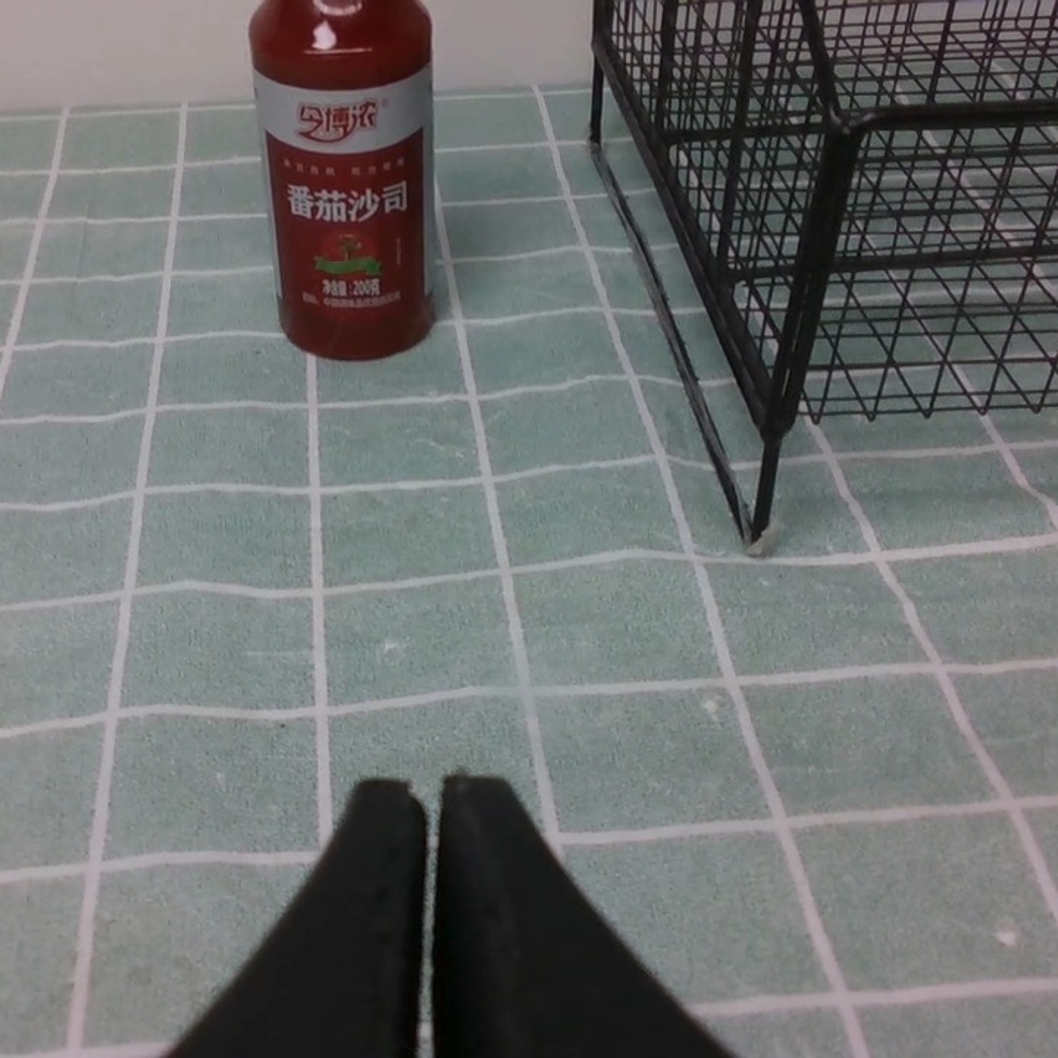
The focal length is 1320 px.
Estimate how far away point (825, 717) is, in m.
0.30
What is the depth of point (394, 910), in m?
0.09
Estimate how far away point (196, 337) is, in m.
0.42
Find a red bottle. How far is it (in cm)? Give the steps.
Pixel: (343, 206)
Opposite edges: (268, 181), (434, 178)
Size in pixels = √((434 − 268)² + (181 − 178)²) = 166 px
Physical size ≈ 4.8 cm
Distance from the camera = focal length × physical size ÷ size in pixels = 1320 × 4.8 ÷ 166 = 38.2 cm
